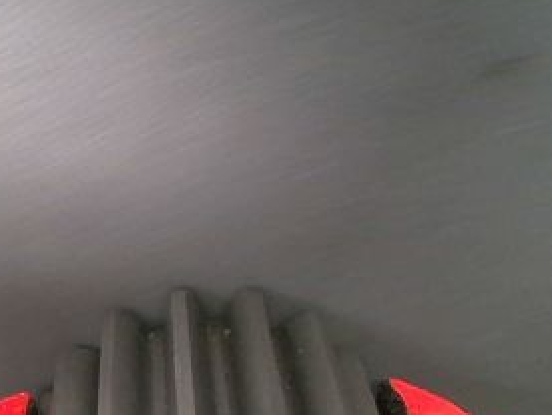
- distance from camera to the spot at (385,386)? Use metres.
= 0.097
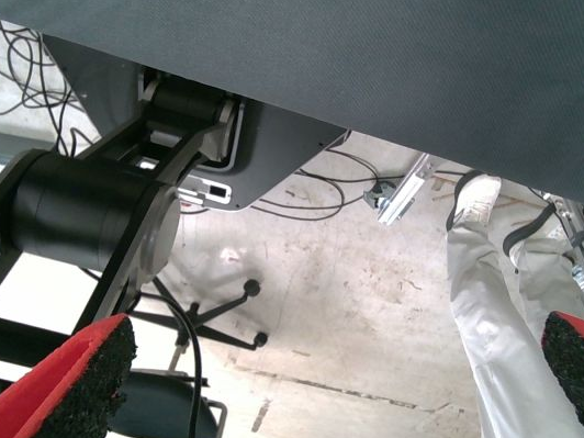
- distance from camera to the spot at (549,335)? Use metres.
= 0.094
